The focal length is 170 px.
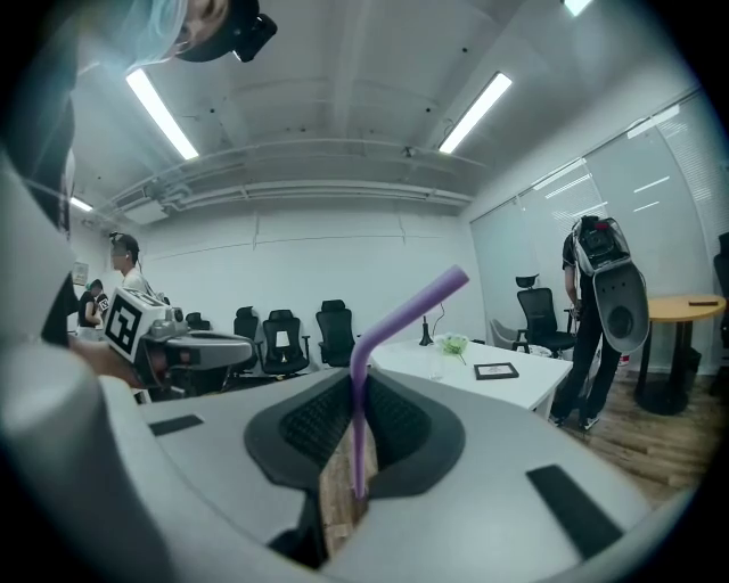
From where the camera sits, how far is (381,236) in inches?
114.92

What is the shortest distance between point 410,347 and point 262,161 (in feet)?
10.24

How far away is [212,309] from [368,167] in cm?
360.8

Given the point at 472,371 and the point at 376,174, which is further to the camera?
the point at 376,174

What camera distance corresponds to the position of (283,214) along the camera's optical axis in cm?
264.0

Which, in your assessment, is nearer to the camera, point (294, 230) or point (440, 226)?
point (294, 230)

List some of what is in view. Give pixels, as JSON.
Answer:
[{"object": "clear cup", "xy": [439, 368]}, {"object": "purple bendy straw", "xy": [392, 319]}]

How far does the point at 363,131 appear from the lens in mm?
2321

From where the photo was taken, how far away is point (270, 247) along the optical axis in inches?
99.34

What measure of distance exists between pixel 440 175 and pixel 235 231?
413.2cm

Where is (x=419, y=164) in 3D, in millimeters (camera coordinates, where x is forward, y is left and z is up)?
(2598, -988, 2184)

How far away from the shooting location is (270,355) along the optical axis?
2050 mm

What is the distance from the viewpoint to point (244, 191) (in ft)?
6.52

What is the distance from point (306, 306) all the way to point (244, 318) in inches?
37.51

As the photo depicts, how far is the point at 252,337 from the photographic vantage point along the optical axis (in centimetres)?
206.9

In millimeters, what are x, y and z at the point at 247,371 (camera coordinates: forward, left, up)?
(1980, 1611, -1170)

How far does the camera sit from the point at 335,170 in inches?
104.88
